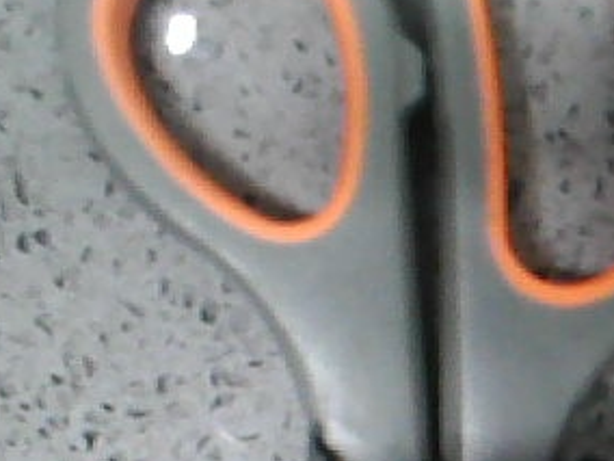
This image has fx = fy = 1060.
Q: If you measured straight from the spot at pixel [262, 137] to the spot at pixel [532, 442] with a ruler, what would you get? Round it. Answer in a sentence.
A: The distance is about 5 cm.
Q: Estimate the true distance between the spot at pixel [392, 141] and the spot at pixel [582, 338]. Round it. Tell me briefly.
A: Close to 3 cm.
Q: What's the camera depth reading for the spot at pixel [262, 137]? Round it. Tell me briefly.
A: Looks like 14 cm.
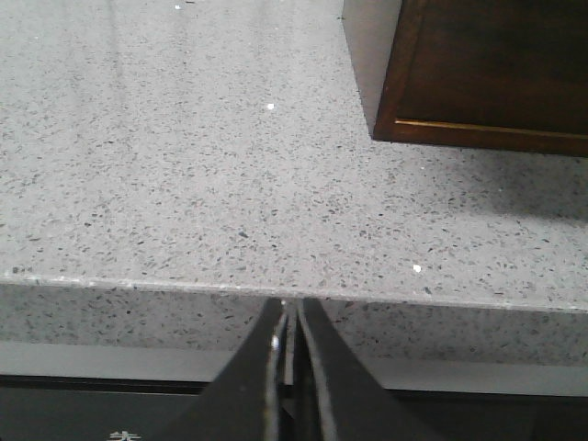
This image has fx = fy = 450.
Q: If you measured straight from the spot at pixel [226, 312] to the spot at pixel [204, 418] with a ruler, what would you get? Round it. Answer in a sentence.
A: The distance is about 12 cm.
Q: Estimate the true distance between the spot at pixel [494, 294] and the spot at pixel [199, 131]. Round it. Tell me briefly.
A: Close to 18 cm.
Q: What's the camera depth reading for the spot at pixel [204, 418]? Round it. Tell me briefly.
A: Looks like 6 cm.
